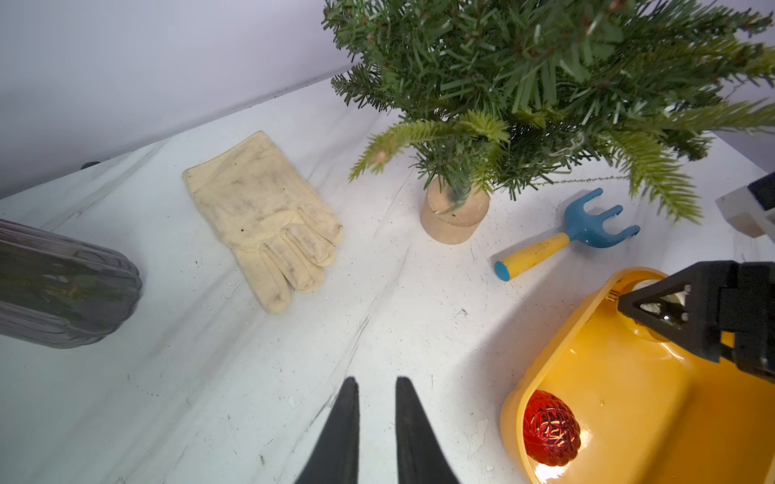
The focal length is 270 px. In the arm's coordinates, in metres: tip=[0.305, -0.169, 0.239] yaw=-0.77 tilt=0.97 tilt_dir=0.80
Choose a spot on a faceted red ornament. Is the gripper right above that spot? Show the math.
Faceted red ornament: pixel (550, 426)
Spot straight below the gripper: (380, 395)
Offset right in the image ≈ 0.156 m
Offset up in the image ≈ -0.024 m
Image right, in the arm's axes = (cos(yaw), sin(yaw)) = (cos(-0.77), sin(-0.77)) = (0.718, -0.696)
Image up, in the arm's axes = (-sin(yaw), cos(yaw)) = (0.696, 0.718)
Move = offset right * image right + offset up * image up = 0.156 * (0.718, -0.696) + (-0.024) * (0.696, 0.718) = (0.095, -0.126) m
Goal = tip + move = (0.305, -0.169) + (0.095, -0.126) = (0.400, -0.295) m
Distance to move = sqrt(0.095^2 + (-0.126)^2) = 0.158 m
Lined up (within 0.02 m)? 0.158 >= 0.02, so no
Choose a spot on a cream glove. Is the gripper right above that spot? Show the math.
Cream glove: pixel (267, 215)
Spot straight below the gripper: (380, 395)
Offset right in the image ≈ -0.151 m
Offset up in the image ≈ 0.199 m
Image right, in the arm's axes = (cos(yaw), sin(yaw)) = (cos(-0.77), sin(-0.77)) = (0.718, -0.696)
Image up, in the arm's axes = (-sin(yaw), cos(yaw)) = (0.696, 0.718)
Move = offset right * image right + offset up * image up = -0.151 * (0.718, -0.696) + 0.199 * (0.696, 0.718) = (0.030, 0.248) m
Goal = tip + move = (0.305, -0.169) + (0.030, 0.248) = (0.335, 0.079) m
Distance to move = sqrt(0.030^2 + 0.248^2) = 0.250 m
Lined up (within 0.02 m)? 0.250 >= 0.02, so no
